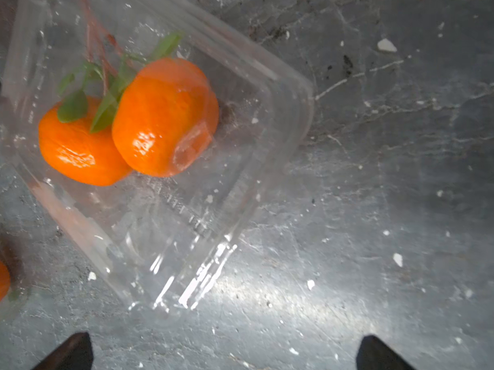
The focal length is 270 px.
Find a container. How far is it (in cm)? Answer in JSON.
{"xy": [154, 230], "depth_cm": 22.0}
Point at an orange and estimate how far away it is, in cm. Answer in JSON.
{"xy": [165, 125], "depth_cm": 14.0}
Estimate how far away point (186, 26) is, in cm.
18.4
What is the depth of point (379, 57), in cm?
14.0
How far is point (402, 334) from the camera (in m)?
0.152
